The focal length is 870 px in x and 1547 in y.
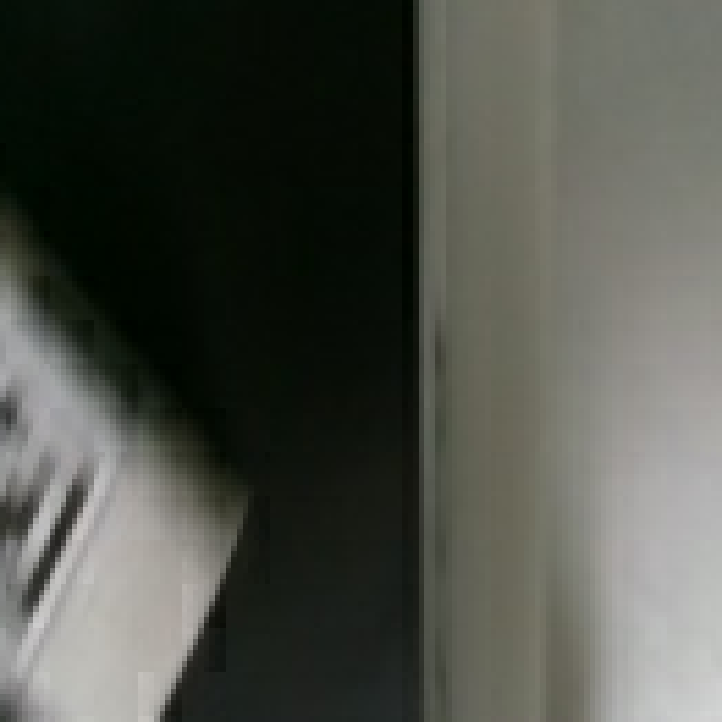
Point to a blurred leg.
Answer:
(8, 454)

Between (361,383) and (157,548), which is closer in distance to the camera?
(157,548)

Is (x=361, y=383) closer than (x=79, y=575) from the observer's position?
No

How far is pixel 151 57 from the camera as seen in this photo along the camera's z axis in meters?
0.167

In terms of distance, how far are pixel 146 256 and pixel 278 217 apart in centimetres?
2.5

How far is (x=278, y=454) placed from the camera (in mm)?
171

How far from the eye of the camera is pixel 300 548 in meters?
0.171

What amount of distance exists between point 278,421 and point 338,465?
1.3cm

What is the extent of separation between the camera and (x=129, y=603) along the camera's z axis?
0.150m

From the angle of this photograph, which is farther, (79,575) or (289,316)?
(289,316)

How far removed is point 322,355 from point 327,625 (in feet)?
0.099

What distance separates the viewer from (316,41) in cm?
16.8

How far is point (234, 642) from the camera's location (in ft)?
0.563

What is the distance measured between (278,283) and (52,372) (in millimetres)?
42

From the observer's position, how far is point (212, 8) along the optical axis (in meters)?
0.167

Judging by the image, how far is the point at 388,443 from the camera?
0.171m

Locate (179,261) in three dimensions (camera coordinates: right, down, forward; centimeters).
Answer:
(-3.4, -1.0, 16.8)

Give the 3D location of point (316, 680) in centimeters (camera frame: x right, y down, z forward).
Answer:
(-0.9, 3.6, 17.3)
